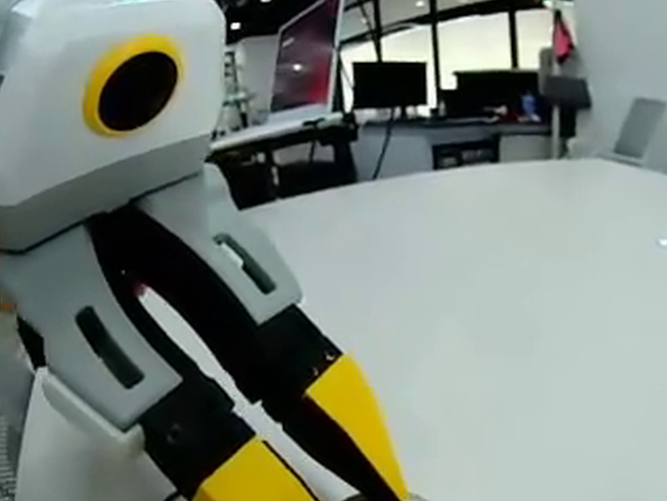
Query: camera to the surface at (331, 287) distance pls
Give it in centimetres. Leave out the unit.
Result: 32.0
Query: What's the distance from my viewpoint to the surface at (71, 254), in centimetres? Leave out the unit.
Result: 10.1
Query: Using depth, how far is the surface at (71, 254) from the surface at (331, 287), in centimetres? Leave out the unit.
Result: 23.1
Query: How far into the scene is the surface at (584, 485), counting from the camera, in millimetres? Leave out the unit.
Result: 131
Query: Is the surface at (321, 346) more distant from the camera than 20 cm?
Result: No
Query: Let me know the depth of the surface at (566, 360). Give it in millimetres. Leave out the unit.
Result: 206
